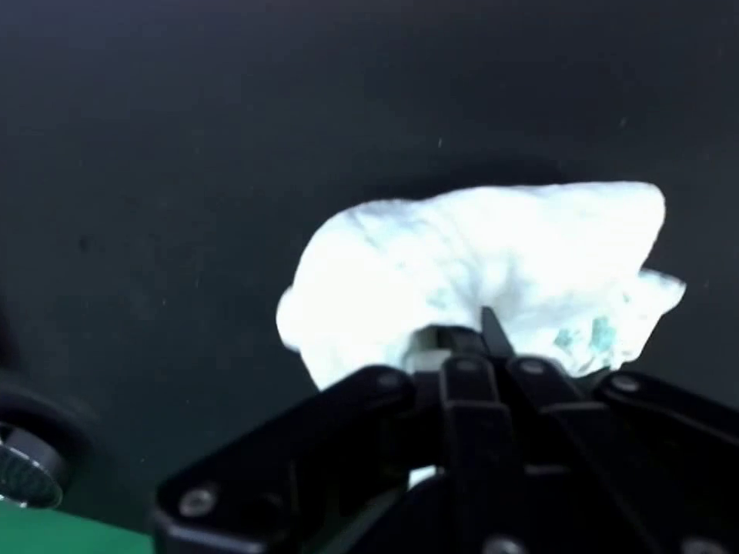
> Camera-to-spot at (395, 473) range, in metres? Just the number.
0.124
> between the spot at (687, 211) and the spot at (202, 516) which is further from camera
spot at (687, 211)
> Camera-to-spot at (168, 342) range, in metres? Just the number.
0.352
